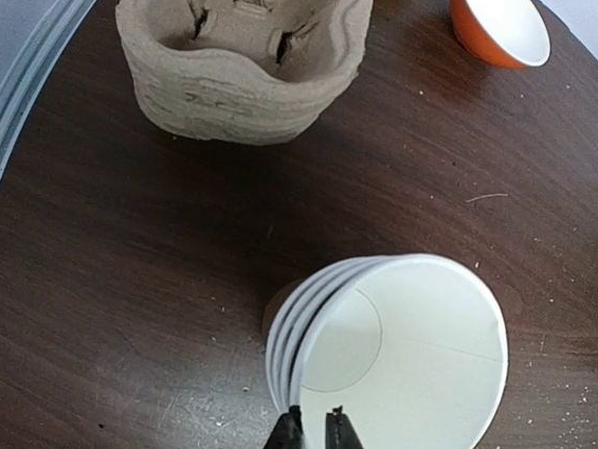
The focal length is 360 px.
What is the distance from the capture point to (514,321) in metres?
0.280

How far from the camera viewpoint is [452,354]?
5.19 inches

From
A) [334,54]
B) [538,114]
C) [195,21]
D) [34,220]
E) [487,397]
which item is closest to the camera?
[487,397]

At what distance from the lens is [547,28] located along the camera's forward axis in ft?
1.174

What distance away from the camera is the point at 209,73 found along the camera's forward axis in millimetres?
120

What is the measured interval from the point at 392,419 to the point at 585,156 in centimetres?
41.8

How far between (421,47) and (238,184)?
0.685 feet

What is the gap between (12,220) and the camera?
18.5cm

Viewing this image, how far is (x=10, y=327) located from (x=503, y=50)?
426 mm

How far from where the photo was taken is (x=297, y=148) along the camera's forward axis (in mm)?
242

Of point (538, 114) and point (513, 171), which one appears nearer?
point (513, 171)

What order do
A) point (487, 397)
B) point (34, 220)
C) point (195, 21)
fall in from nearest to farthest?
point (487, 397)
point (195, 21)
point (34, 220)

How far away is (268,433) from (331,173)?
0.187 meters

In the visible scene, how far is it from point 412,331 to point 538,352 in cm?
24.4

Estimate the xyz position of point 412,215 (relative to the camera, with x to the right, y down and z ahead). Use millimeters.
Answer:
(85, -7, 259)

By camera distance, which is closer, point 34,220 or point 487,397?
point 487,397

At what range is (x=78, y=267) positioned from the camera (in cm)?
19.6

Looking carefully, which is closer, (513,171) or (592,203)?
(513,171)

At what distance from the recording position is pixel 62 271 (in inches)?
7.58

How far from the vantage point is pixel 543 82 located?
33.3 centimetres

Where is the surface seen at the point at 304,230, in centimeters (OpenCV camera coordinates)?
(0.4, 0.4, 23.6)

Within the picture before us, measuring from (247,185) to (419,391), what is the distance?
160mm

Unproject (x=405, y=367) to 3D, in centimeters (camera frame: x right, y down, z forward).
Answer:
(5.0, 6.7, 15.3)
